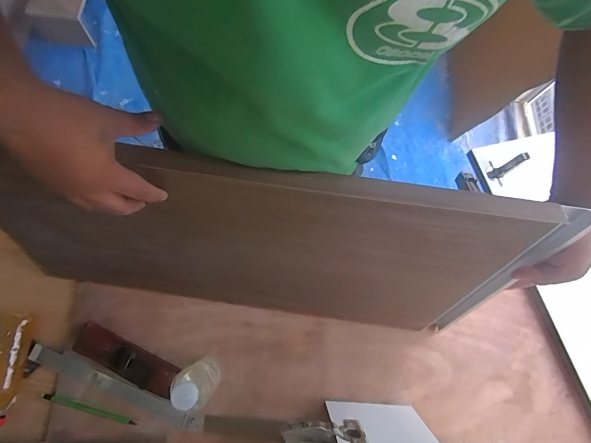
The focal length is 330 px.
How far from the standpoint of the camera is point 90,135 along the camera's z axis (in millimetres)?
276

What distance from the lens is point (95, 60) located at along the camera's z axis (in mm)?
1445

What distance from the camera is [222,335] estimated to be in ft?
1.981

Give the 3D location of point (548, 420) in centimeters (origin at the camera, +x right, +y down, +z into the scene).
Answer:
(43.6, 34.7, 61.5)

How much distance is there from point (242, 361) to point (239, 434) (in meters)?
0.114

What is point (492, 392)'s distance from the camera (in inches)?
24.16

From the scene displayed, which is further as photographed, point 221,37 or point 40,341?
point 40,341

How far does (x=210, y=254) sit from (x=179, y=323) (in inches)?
7.88

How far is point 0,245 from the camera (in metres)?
0.620

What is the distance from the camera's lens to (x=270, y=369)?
60.0 cm

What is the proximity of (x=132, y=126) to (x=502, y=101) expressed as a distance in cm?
146.1

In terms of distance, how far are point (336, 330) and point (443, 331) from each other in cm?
20.1

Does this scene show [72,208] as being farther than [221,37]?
Yes

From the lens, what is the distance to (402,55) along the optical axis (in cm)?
24.9

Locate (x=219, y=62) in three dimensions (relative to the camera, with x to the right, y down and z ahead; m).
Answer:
(-0.053, -0.109, 0.224)

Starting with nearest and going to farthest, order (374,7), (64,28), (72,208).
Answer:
1. (374,7)
2. (72,208)
3. (64,28)

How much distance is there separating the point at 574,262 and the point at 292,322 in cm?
42.1

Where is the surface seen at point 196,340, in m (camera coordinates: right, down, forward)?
(-0.183, 0.219, 0.592)

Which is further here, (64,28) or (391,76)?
(64,28)

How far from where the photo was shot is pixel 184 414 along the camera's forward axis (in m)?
0.561

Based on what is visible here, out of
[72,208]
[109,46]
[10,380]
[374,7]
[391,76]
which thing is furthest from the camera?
[109,46]

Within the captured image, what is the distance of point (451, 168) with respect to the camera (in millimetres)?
1485

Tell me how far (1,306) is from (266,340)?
0.522 meters
